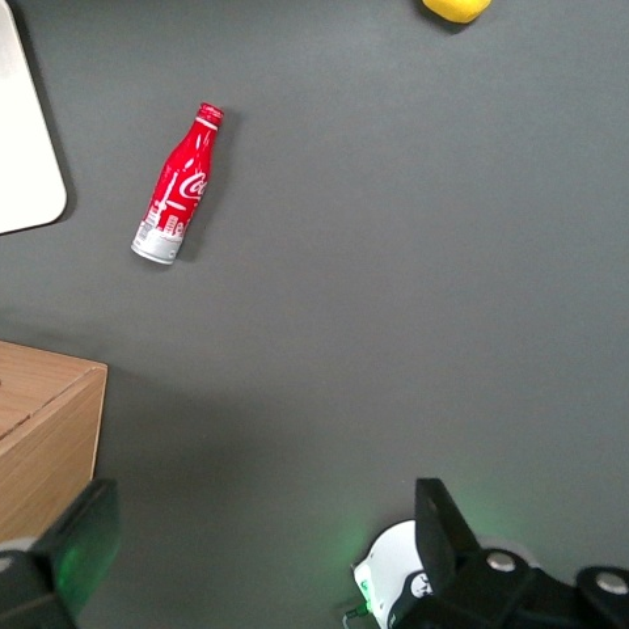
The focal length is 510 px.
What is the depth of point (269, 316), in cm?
65.3
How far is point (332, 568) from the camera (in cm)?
73.5
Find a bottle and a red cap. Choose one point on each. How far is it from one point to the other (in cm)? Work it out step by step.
Bottle: pixel (186, 171), depth ≈ 56.7 cm
Red cap: pixel (210, 112), depth ≈ 56.3 cm
Difference in the image plane ≈ 7.1 cm
Depth difference = 56.7 − 56.3 = 0.4 cm
Straight-line distance = √(difference in the image plane² + depth difference²) = √(7.1² + 0.4²) = 7.1 cm
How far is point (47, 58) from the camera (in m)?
0.588
